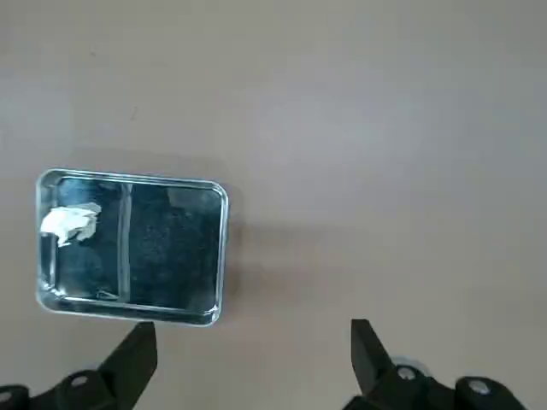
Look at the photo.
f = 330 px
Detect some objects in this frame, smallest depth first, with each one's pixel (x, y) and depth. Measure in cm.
- crumpled white tissue: [79, 221], 46.2 cm
- clear glass container: [156, 250], 46.3 cm

